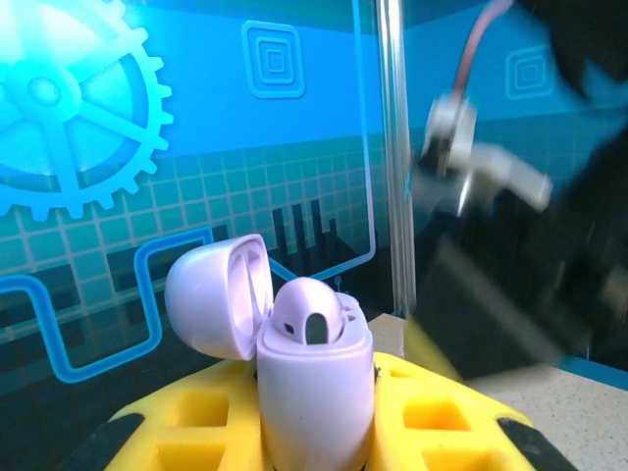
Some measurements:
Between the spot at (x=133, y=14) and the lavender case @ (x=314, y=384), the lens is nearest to the lavender case @ (x=314, y=384).
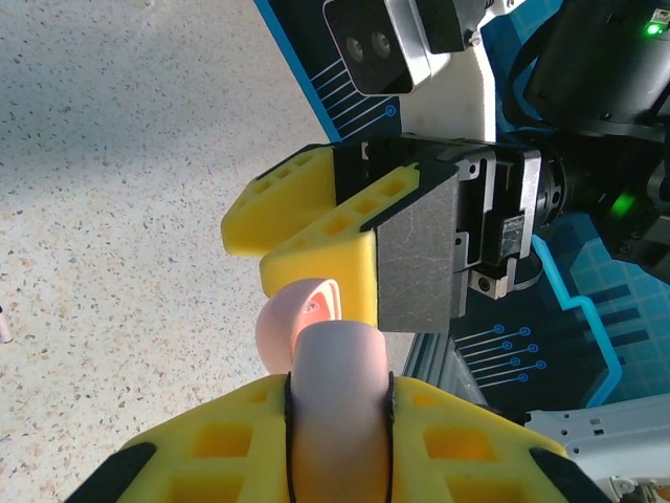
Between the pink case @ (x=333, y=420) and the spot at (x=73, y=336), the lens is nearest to the pink case @ (x=333, y=420).
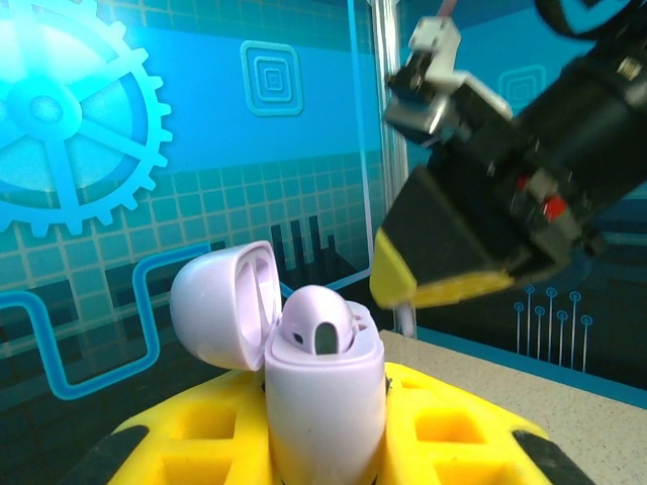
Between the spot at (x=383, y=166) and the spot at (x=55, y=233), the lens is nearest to the spot at (x=55, y=233).
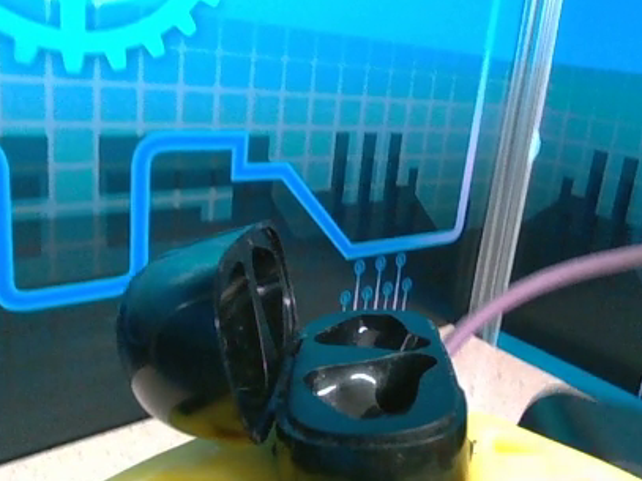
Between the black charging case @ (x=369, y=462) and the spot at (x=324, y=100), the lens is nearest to the black charging case @ (x=369, y=462).
